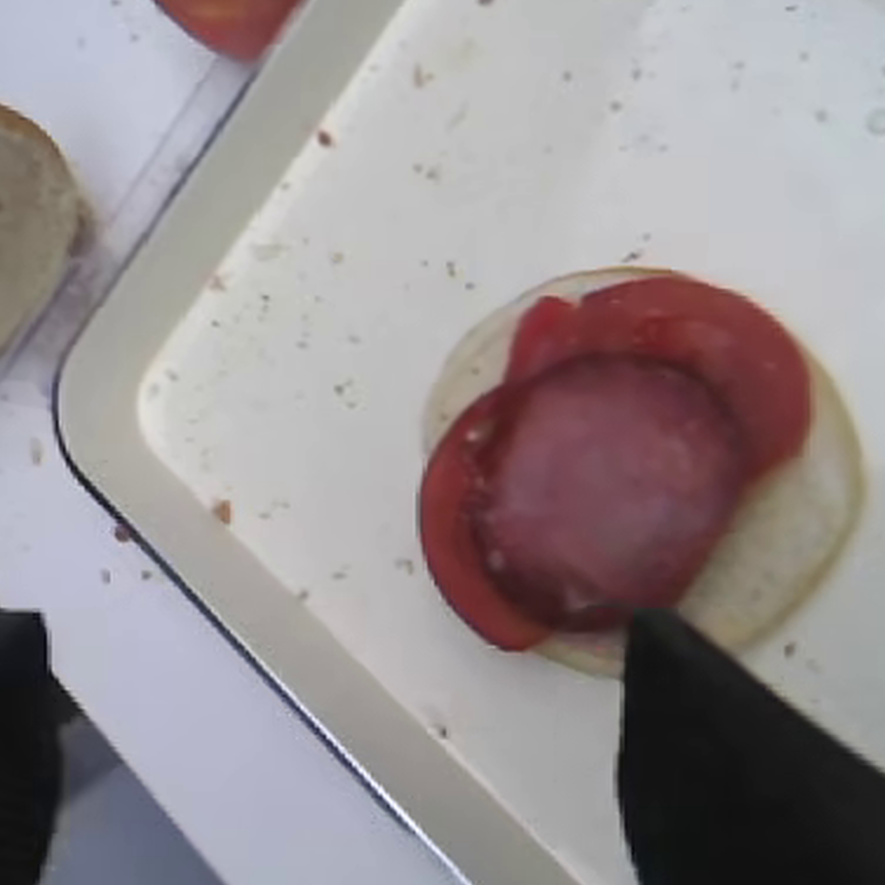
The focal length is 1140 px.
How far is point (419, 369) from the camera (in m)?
0.28
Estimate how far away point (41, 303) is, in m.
0.33
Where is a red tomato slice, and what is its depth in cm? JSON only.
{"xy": [691, 325], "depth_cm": 23.7}
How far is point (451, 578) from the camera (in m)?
0.25
